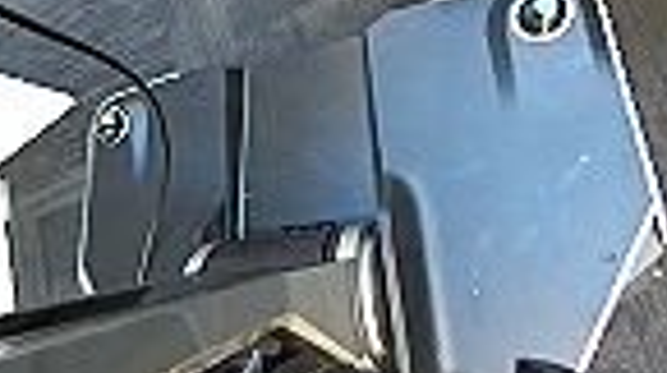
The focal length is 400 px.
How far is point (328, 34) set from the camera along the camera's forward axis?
73.9 cm

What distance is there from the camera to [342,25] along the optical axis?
730mm

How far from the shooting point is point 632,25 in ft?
1.921

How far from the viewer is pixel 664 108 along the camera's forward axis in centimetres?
57.1

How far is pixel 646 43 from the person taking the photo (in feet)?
1.901

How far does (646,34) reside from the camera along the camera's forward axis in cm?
58.0

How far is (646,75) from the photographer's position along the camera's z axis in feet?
1.898
